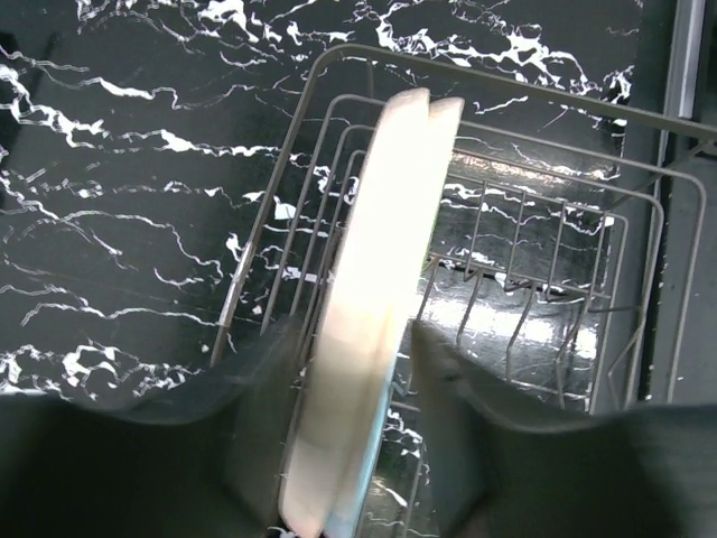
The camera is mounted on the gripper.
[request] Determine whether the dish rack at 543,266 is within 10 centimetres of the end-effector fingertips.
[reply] No
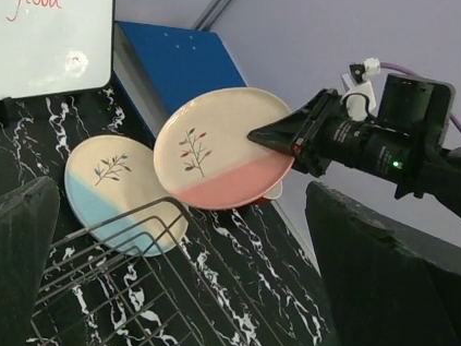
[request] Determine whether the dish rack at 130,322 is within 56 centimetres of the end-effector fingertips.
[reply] Yes
